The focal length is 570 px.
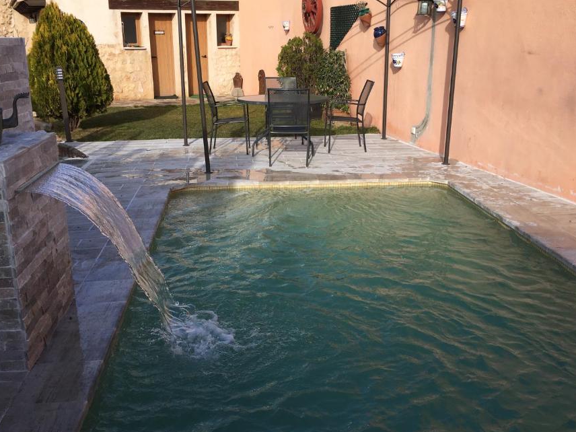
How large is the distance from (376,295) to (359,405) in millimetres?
1221

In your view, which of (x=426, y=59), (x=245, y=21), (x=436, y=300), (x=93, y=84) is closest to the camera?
(x=436, y=300)

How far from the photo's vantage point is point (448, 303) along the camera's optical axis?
381 cm

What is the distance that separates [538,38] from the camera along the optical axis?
5.90m

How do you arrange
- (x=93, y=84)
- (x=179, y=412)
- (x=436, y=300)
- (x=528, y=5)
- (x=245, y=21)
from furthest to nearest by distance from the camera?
(x=245, y=21) > (x=93, y=84) > (x=528, y=5) > (x=436, y=300) > (x=179, y=412)

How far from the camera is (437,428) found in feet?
8.60

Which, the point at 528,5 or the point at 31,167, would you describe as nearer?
the point at 31,167

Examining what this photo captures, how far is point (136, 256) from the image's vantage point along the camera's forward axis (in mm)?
3680

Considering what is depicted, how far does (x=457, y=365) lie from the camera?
3094 millimetres

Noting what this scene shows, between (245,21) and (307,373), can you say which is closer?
(307,373)

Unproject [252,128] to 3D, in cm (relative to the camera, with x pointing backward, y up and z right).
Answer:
(-1024, 157, -64)

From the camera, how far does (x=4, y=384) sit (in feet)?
9.09

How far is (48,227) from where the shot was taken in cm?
323

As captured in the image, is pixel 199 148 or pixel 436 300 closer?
pixel 436 300

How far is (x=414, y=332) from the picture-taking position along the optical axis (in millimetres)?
3438

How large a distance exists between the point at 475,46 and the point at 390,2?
234cm

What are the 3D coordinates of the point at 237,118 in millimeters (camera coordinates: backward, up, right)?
(-8154, 1399, -731)

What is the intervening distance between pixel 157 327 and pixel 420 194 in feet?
12.3

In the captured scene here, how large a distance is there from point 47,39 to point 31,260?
766cm

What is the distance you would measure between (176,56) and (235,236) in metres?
11.1

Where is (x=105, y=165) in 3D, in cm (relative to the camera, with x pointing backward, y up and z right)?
(-735, 65, -236)

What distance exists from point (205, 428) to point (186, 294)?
141 centimetres

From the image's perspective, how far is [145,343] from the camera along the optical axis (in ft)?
10.9
